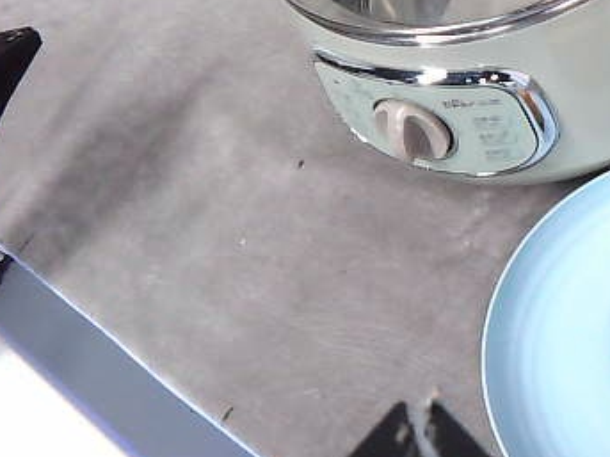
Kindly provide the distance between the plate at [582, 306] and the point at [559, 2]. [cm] 15.0
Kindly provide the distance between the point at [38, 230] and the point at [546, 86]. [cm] 38.4
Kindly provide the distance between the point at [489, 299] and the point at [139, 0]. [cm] 38.9
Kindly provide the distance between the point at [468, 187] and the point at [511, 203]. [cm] 2.8
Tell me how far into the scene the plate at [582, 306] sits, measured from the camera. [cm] 37.5
